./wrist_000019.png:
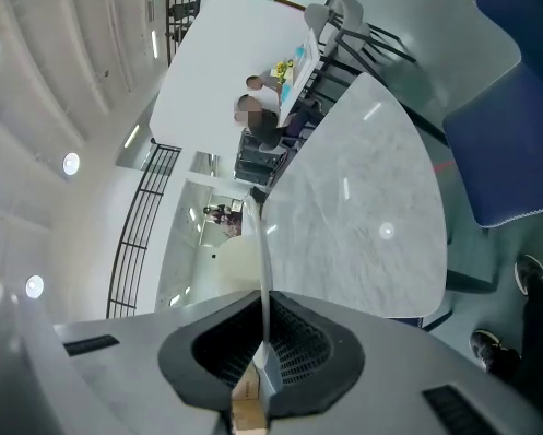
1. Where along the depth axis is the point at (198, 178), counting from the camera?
Roughly 14.3ft from the viewpoint.
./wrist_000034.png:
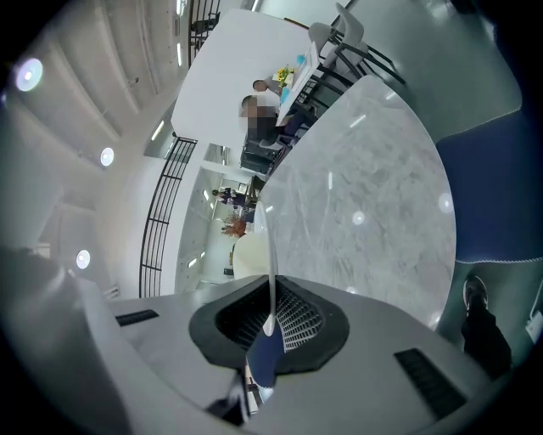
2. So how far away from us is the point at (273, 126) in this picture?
Its depth is about 4.5ft.
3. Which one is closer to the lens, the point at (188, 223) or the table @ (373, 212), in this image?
The table @ (373, 212) is closer.
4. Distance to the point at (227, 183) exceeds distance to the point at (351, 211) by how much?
Roughly 20.8ft farther from the camera.
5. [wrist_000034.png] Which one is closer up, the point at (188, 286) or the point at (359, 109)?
The point at (359, 109), I think.
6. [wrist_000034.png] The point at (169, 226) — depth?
That's 10.9ft.
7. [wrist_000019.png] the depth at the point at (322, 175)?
The depth is 1.8ft.
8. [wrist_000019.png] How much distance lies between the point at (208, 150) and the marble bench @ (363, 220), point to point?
That's roughly 16.0ft.
